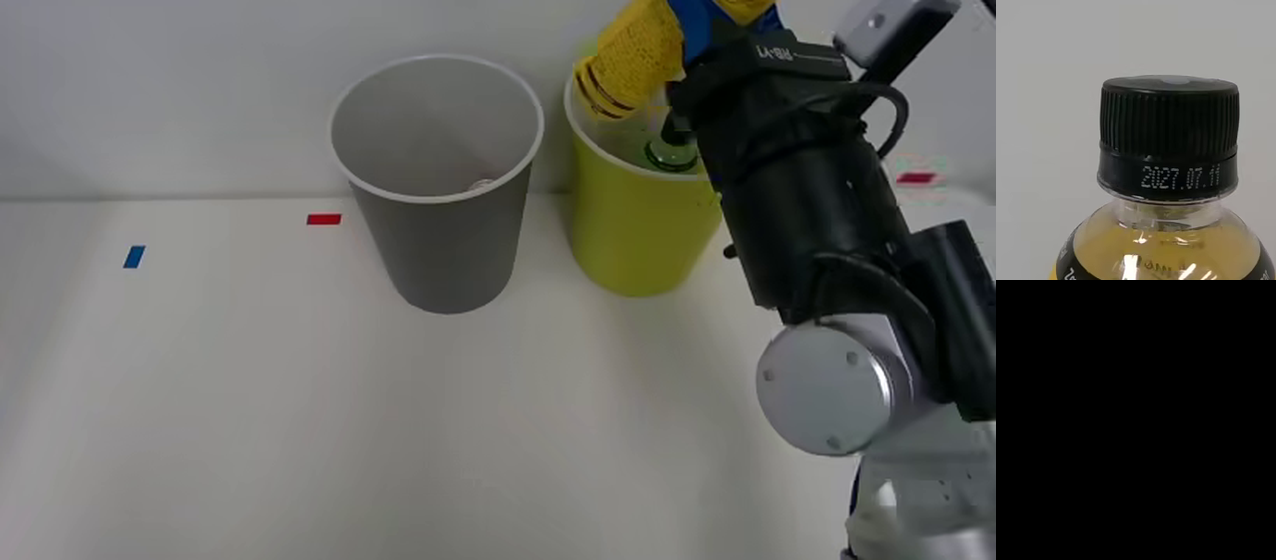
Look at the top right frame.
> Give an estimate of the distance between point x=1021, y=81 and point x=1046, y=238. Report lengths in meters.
0.15 m.
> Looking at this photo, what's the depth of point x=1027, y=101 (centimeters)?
35 cm.
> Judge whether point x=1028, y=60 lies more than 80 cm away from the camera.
No.
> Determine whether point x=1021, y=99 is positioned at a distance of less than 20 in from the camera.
Yes.
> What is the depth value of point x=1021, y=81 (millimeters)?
348 mm.
